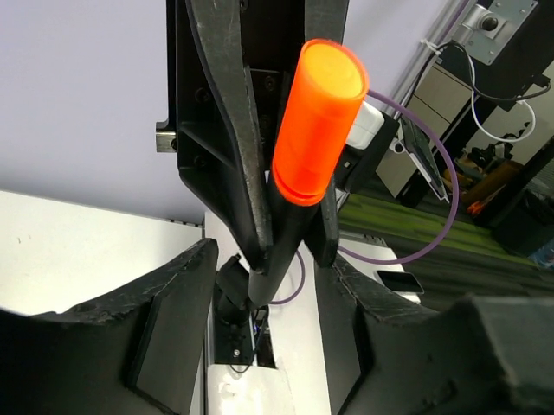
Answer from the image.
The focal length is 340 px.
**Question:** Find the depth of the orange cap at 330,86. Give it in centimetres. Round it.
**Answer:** Somewhere near 8 centimetres.

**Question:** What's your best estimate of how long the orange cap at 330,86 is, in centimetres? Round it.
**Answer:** I'd guess 4 centimetres.

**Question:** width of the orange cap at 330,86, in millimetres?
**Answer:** Somewhere near 17 millimetres.

